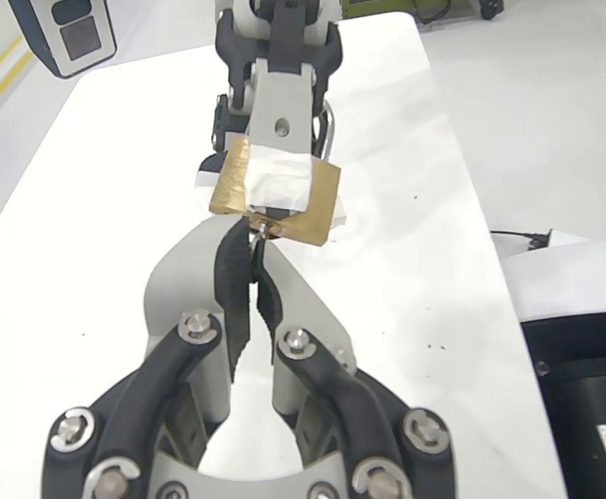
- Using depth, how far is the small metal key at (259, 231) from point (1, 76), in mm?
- Roughly 2909 millimeters.
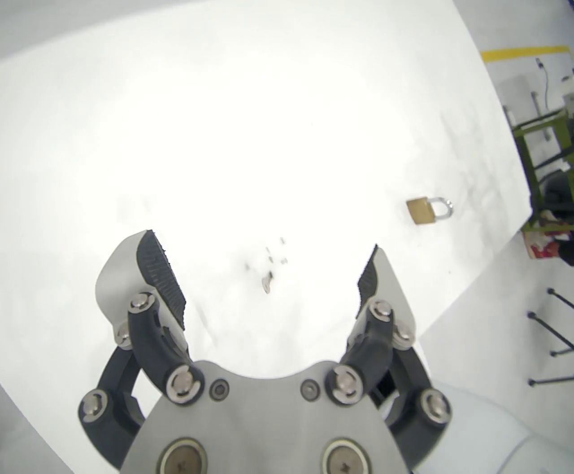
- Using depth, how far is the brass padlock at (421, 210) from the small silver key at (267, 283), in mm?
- Roughly 273 millimeters.
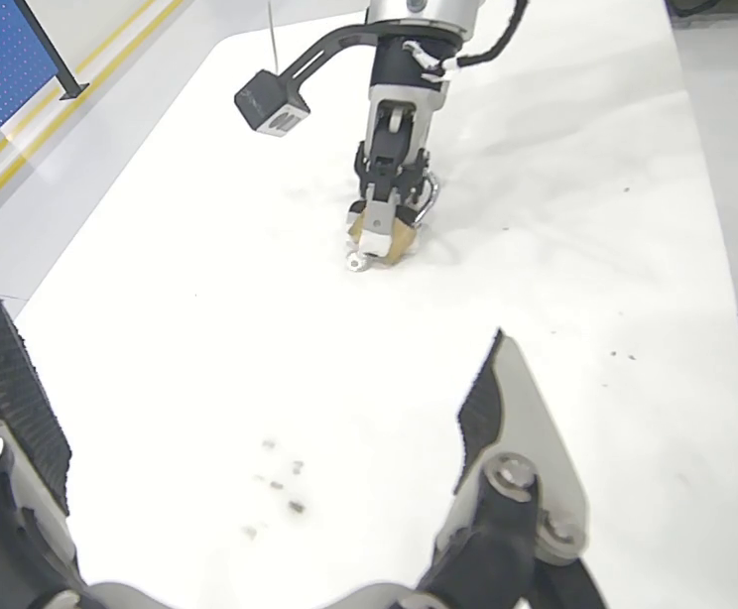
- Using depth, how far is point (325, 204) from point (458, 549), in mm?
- Roughly 405 millimeters.
